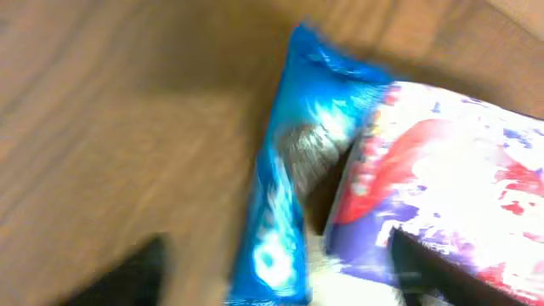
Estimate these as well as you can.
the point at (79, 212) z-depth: 0.22m
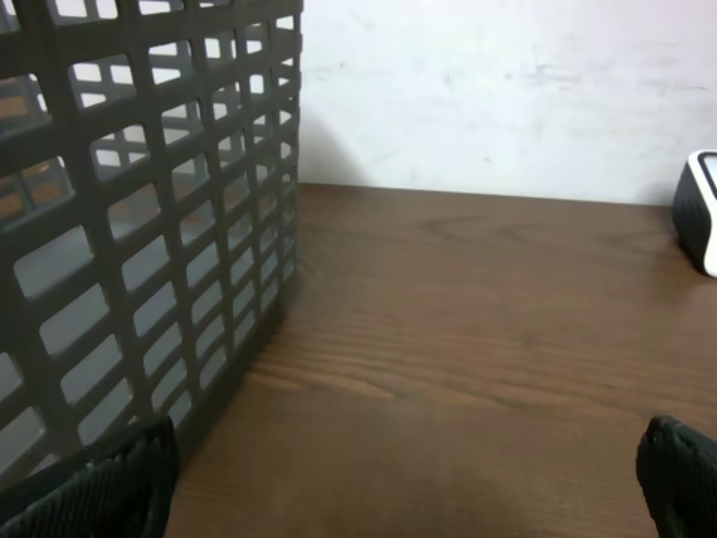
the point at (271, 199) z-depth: 0.30m
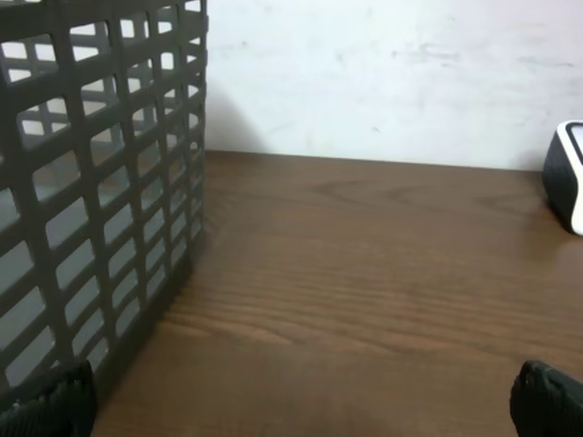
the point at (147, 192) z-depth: 0.26m
